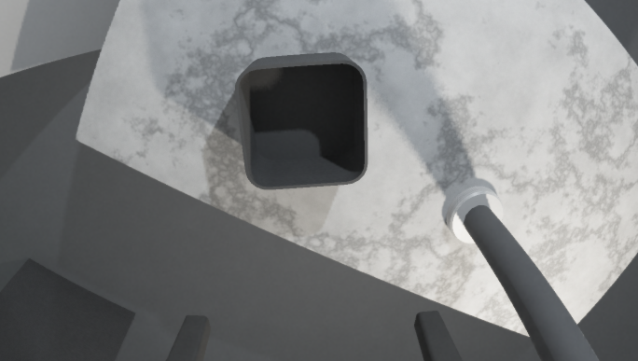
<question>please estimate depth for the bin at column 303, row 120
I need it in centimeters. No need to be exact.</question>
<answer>47</answer>
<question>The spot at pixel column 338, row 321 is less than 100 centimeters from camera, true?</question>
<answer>no</answer>
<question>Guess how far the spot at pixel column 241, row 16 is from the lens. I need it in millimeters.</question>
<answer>416</answer>
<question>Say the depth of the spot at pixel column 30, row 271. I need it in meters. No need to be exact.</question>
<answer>1.35</answer>
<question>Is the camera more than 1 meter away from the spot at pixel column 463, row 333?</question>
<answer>yes</answer>
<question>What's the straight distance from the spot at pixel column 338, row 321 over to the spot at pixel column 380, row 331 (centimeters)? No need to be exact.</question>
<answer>22</answer>
